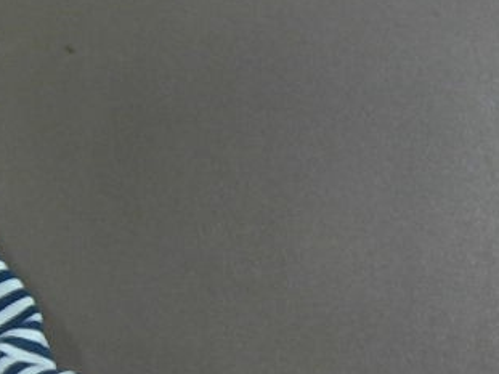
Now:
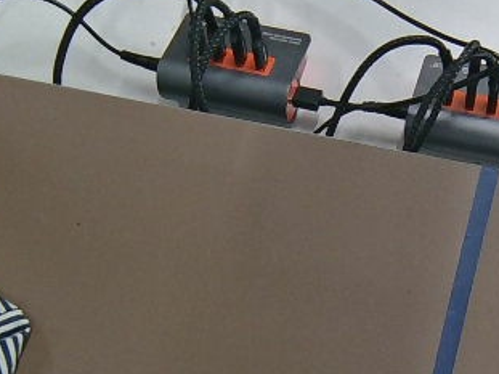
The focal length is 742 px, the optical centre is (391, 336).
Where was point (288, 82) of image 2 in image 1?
out of view
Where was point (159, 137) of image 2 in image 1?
out of view
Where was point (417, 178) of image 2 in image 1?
out of view
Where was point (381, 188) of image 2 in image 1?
out of view
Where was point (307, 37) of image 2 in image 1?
out of view
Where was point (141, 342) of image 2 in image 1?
[227, 249]
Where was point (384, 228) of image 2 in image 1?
out of view
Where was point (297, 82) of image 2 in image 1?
out of view
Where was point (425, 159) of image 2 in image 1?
out of view
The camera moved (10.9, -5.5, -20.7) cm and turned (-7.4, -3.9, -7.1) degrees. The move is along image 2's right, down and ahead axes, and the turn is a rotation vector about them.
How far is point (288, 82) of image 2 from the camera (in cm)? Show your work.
Same point in image 1: out of view, so can't triangulate
Estimated depth ≈ 49.9 cm
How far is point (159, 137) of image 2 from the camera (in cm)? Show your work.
Same point in image 1: out of view, so can't triangulate
Estimated depth ≈ 41.9 cm
